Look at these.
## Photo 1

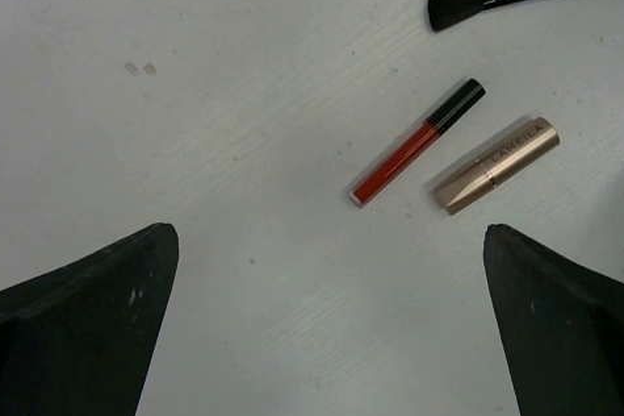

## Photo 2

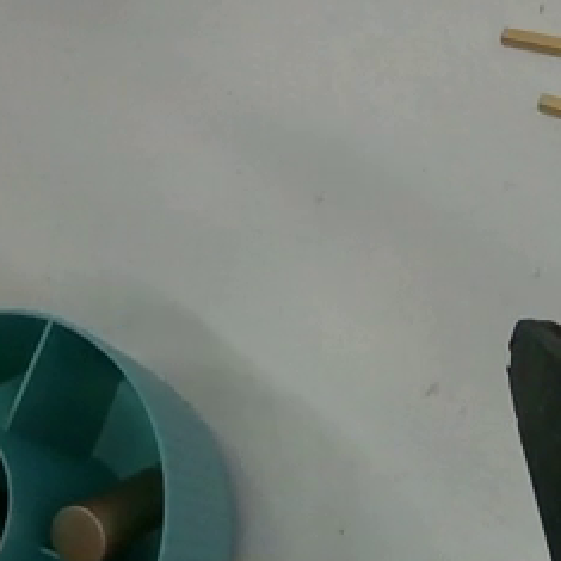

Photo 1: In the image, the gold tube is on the right.
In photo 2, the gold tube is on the left.
